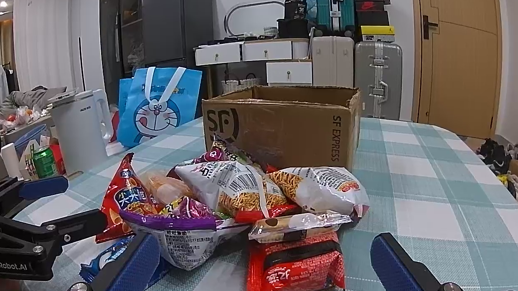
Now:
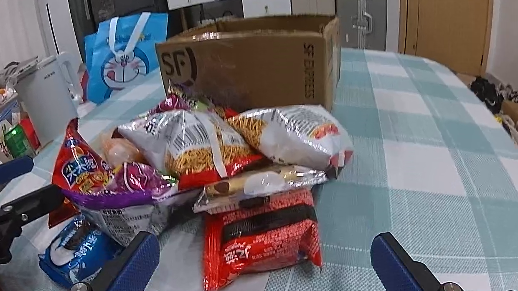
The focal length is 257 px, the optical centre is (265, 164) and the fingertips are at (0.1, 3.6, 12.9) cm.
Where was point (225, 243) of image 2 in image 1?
[268, 268]
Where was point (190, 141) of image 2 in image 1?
[244, 186]
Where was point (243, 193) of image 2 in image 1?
[288, 227]
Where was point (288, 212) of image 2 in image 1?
[319, 246]
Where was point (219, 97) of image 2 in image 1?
[257, 156]
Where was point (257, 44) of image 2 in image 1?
[294, 112]
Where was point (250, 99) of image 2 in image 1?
[284, 160]
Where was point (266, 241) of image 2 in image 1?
[303, 266]
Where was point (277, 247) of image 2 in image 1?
[311, 271]
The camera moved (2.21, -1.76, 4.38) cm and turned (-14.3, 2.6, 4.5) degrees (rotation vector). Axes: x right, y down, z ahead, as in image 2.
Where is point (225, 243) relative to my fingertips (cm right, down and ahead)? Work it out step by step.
Match in image 1: (268, 268)
Lens distortion: small
Corrected for the turn = (268, 268) rotated by (14.3, -2.6, -4.5) degrees = (262, 199)
Disparity in y = 199 − 243 = -44 px
Pixels from centre = 199 − 164 = 35 px
Depth = (focal length × move down − pixels from centre × move ahead) ÷ disparity = (257 × (-1.76) − 35 × 4.38) ÷ (-44) = (-452.32 − 153.3) ÷ (-44) = -605.62 ÷ (-44) = 13.8 cm
Right of the camera ≈ -2.2 cm
Down from the camera ≈ 4.5 cm
Offset = (right, down, depth) − fingertips = (-2.2, 4.5, 13.8) − (0.1, 3.6, 12.9) = (-2.3, 0.9, 0.9) cm
Between the fingers? maybe
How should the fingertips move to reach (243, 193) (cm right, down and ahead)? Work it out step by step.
Match in image 1: (288, 227)
Lens distortion: small
Corrected for the turn = (288, 227) rotated by (14.3, -2.6, -4.5) degrees = (278, 160)
Disparity in x = 278 − 243 = 35 px
Pixels from centre = 278 − 265 = 13 px
Depth = (focal length × move right − pixels from centre × move ahead) ÷ disparity = (257 × 2.21 − 13 × 4.38) ÷ 35 = (567.97 − 56.94) ÷ 35 = 511.03 ÷ 35 = 14.6 cm
Right of the camera = (x − centre x) × depth ÷ focal length = (243 − 265) × 14.6 ÷ 257 = -1.2 cm
Down from the camera = (y − centre y) × depth ÷ focal length = (193 − 164) × 14.6 ÷ 257 = 1.6 cm
Offset = (right, down, depth) − fingertips = (-1.2, 1.6, 14.6) − (0.1, 3.6, 12.9) = (-1.3, -2.0, 1.7) cm
Between the fingers? no
